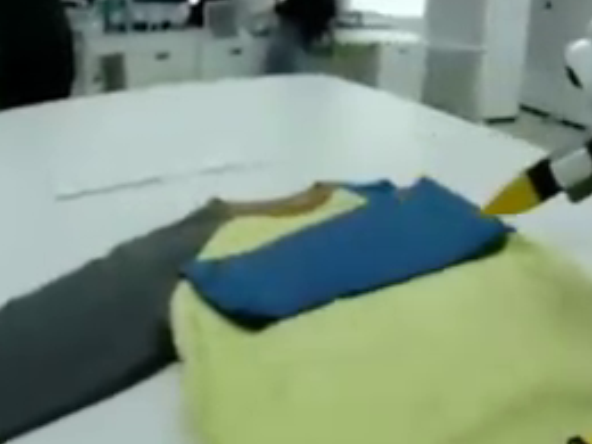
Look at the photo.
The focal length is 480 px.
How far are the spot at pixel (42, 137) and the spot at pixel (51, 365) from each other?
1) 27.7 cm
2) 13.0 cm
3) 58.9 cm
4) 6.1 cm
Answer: 3
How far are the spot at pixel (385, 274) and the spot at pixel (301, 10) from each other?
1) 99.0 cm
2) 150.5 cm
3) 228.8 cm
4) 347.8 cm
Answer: 3
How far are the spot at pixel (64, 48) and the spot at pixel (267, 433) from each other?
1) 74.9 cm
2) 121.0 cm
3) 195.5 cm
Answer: 3
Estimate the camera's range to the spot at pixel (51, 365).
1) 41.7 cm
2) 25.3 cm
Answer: 2
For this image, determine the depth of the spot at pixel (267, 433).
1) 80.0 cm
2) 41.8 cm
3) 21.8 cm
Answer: 3
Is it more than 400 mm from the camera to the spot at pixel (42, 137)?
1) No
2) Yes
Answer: 2
